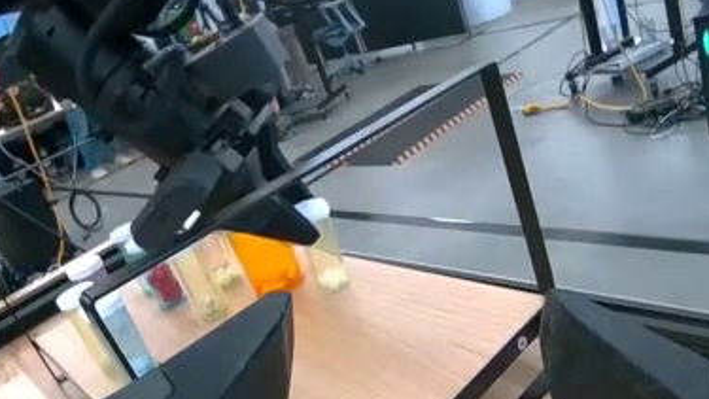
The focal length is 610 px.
<question>Depth check: which is nearer the camera, pixel (488, 10) or pixel (605, 277)?</question>
<answer>pixel (605, 277)</answer>
<question>How far is pixel (679, 148) from me, looking through this camera? Use m. Just the number.</question>
<answer>2.37</answer>
<question>Straight-line distance, pixel (439, 142) to pixel (605, 277)? Use m. Just the number.</question>
<answer>1.62</answer>
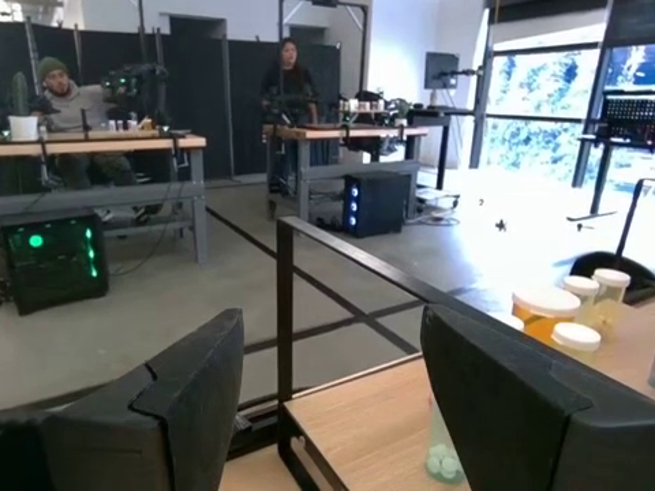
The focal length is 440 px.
<question>Depth check: which is nearer the camera, pixel (614, 44) or pixel (204, 244)?</question>
<answer>pixel (204, 244)</answer>
<question>How far is pixel (32, 397) from me, looking through this camera? Use m. Just the number.</question>
<answer>1.54</answer>
<question>Straight-line distance, pixel (204, 244) to pixel (614, 44)? Use m. Just the number.</question>
<answer>3.78</answer>
